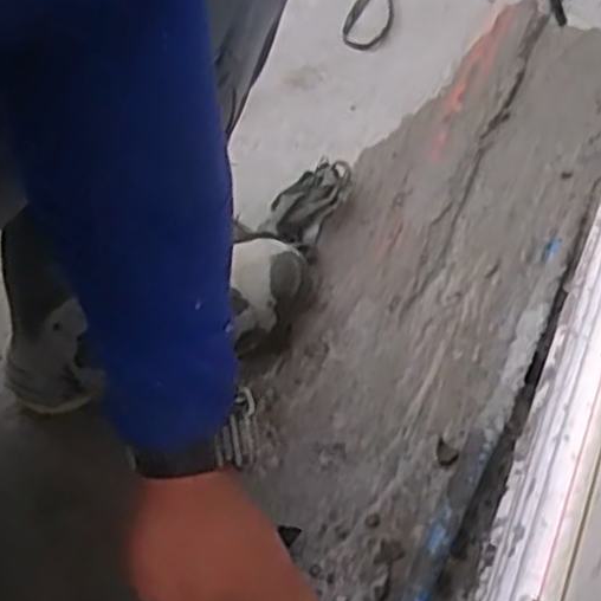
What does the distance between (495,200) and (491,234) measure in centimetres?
4.4

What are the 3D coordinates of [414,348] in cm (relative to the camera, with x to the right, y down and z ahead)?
(11.0, 4.6, 82.0)

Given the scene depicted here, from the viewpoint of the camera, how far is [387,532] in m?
0.741

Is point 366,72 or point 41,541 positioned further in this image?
point 366,72

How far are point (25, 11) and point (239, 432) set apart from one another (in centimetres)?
22.3

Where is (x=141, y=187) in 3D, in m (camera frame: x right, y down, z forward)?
(-0.071, -0.050, 0.380)

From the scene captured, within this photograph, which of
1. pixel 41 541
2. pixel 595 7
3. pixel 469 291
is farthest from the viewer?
pixel 595 7

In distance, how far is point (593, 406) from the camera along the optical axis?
0.511 meters

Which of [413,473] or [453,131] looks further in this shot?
[453,131]

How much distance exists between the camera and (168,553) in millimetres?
416

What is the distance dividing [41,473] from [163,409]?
387 mm

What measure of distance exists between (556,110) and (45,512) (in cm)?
71.0

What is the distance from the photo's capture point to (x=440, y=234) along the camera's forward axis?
34.99 inches

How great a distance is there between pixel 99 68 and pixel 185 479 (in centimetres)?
19.9

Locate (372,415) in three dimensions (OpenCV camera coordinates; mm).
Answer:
(66, 106, 790)

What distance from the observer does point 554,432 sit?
53.6 centimetres

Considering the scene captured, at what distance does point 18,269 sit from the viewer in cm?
65.0

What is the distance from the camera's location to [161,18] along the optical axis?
0.343m

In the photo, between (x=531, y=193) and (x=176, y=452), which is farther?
(x=531, y=193)

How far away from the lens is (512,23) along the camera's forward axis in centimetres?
104.9

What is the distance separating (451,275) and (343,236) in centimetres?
11.9

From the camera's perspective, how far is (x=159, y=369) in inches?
16.37

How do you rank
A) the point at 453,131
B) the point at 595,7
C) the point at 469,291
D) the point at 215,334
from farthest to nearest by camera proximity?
the point at 595,7 > the point at 453,131 > the point at 469,291 > the point at 215,334
